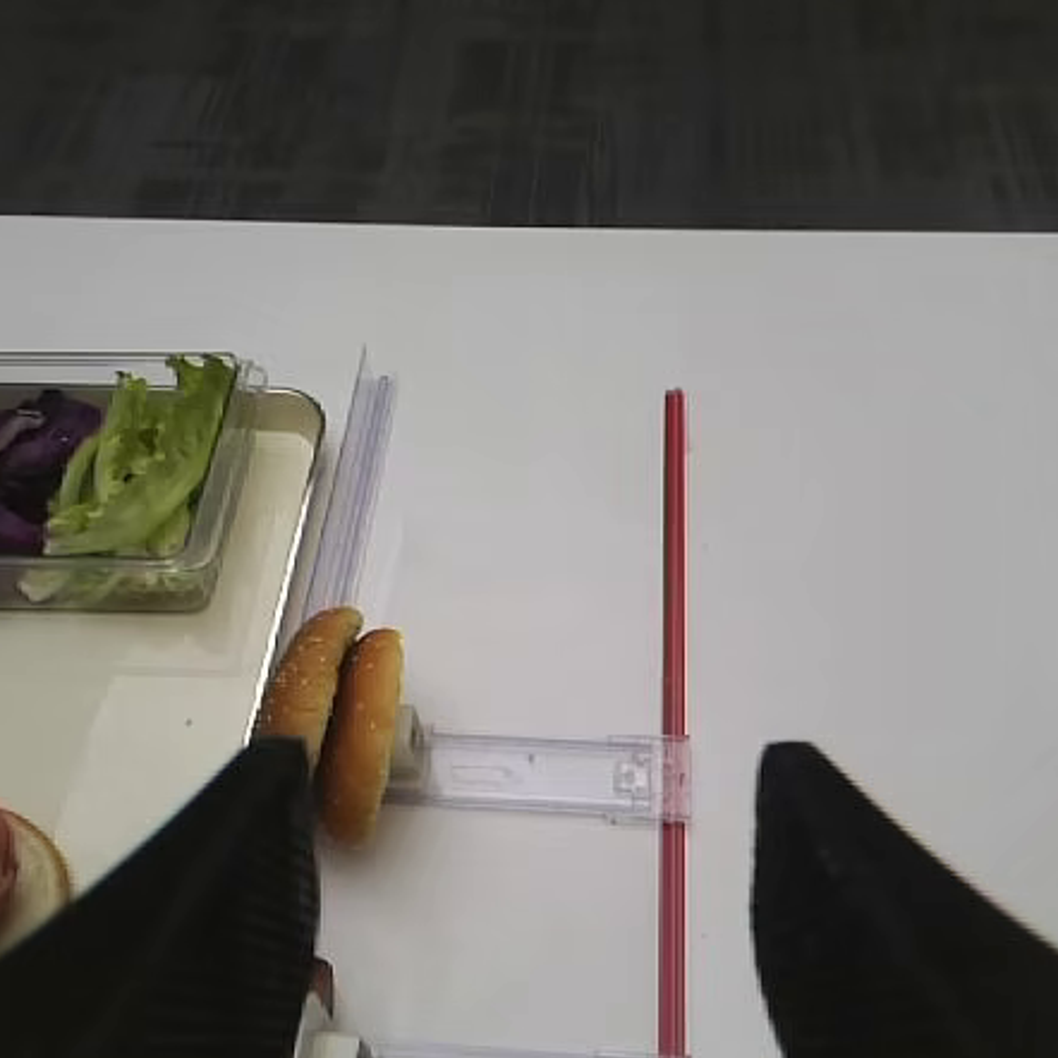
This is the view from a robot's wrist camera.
**Question:** Q: distance between the red strip at (676,441) and the sesame bun at (355,757)? [metres]
**Answer:** About 0.266m

**Question:** Determine the length of the sesame bun at (355,757). [metres]
**Answer:** About 0.084m

**Question:** How much jaw opening does the sesame bun at (355,757) require? [metres]
**Answer:** About 0.025m

**Question:** What's nearer the camera in this picture, the red strip or the sesame bun at (355,757)?
**Answer:** The sesame bun

